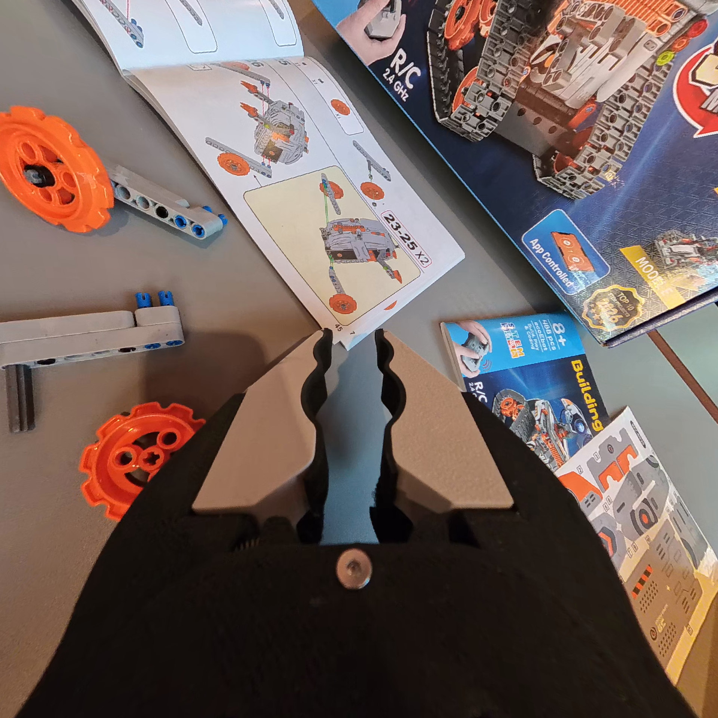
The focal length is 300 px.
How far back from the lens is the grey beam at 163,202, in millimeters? 131 millimeters.
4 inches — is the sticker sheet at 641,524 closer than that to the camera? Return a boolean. False
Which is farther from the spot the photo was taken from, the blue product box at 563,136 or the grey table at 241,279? The blue product box.
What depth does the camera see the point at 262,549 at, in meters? 0.053 meters.
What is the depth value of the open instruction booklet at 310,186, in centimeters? 18.0 centimeters.
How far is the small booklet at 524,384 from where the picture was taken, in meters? 0.196 meters.
